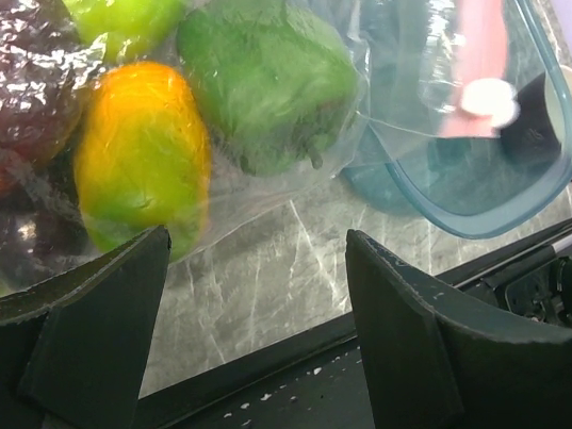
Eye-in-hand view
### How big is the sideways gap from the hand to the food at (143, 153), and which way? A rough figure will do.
Left by 4 centimeters

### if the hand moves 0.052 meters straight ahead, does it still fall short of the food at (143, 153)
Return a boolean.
False

